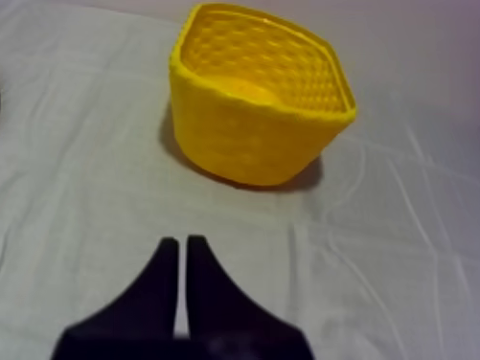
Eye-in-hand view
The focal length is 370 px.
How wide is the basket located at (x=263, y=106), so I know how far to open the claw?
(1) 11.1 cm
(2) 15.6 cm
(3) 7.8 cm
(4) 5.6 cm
(2)
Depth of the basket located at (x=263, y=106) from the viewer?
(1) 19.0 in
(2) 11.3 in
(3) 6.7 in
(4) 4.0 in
(2)
